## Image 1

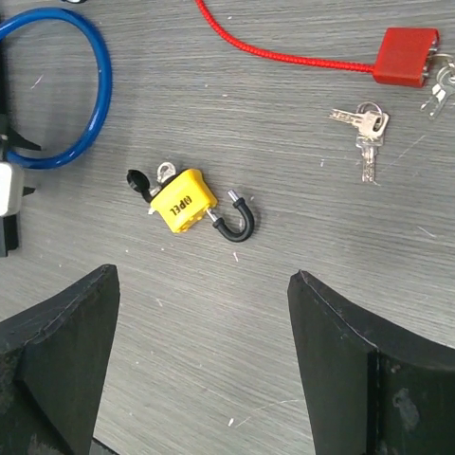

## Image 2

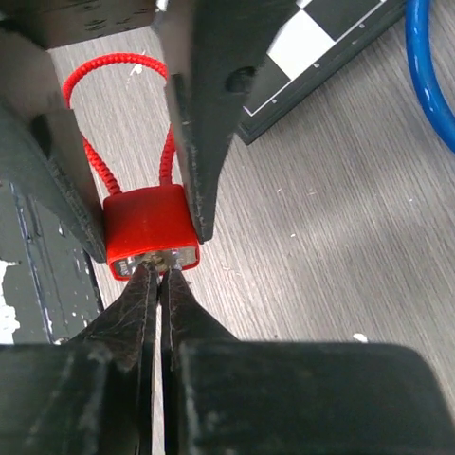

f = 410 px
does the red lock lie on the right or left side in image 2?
Left
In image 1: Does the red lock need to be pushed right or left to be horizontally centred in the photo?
Left
